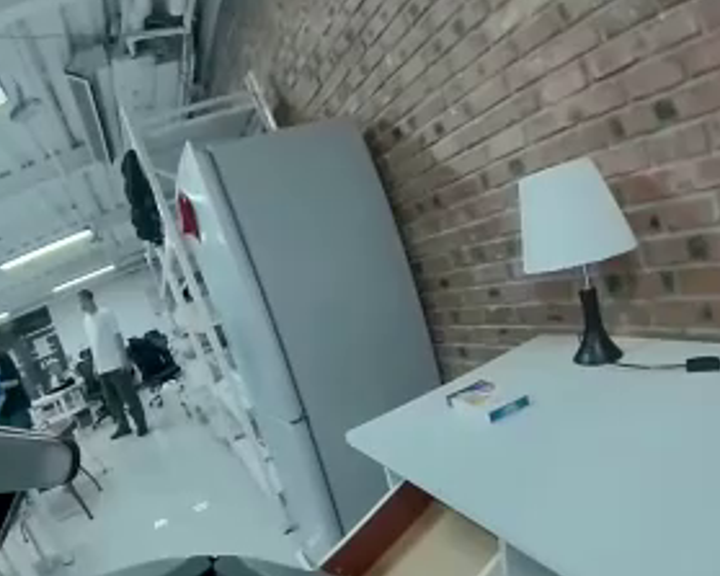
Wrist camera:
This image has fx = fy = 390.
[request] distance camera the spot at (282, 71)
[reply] About 1.617 metres from the camera.
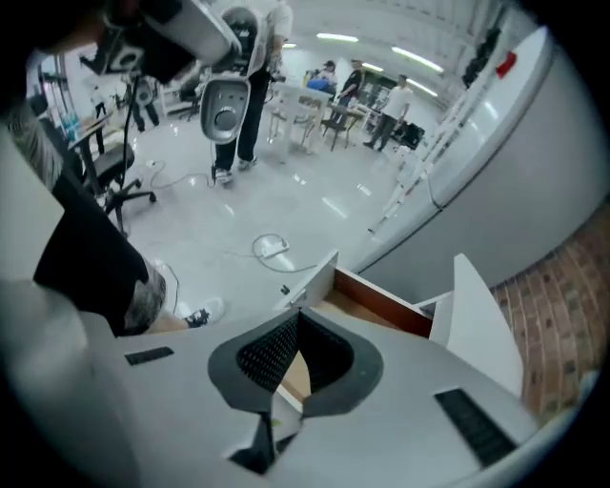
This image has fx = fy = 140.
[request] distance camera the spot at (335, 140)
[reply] About 2.005 metres from the camera.
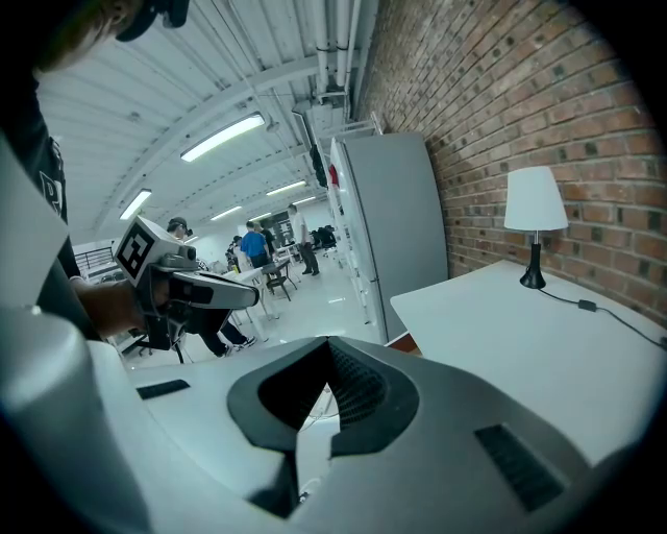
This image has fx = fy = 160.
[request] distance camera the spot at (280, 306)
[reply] About 2.545 metres from the camera.
